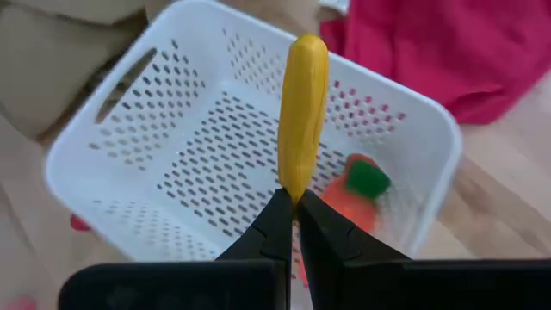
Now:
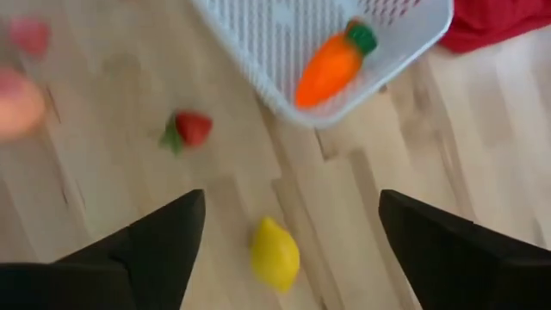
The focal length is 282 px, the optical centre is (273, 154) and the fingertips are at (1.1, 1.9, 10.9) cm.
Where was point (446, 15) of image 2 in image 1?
[447, 125]
